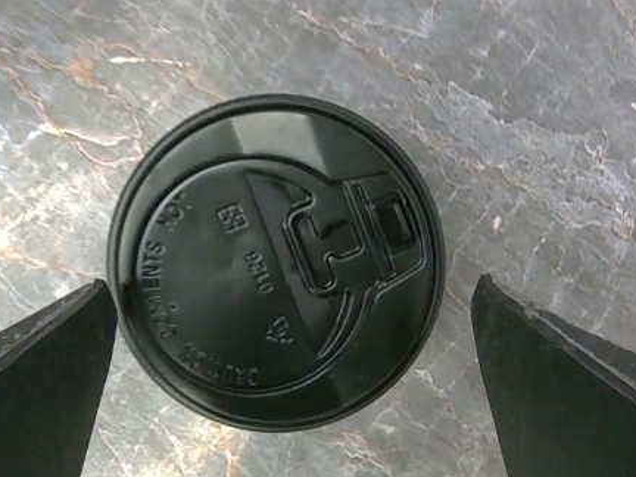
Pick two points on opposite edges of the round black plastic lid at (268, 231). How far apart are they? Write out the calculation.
Real size ≈ 8.5 cm
Opposite edges: (234, 100), (320, 424)
Size in pixels = √((320 - 234)² + (424 - 100)²) = 335 px
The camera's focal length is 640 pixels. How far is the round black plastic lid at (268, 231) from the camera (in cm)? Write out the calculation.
Depth = focal length · real size / size in pixels = 640 · 8.5 / 335 = 16.2 cm
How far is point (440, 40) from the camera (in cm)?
26.0
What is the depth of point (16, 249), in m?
0.262
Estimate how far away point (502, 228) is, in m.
0.262
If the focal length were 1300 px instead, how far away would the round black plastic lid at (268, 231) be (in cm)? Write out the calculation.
Depth = focal length · real size / size in pixels = 1300 · 8.5 / 335 = 33.0 cm
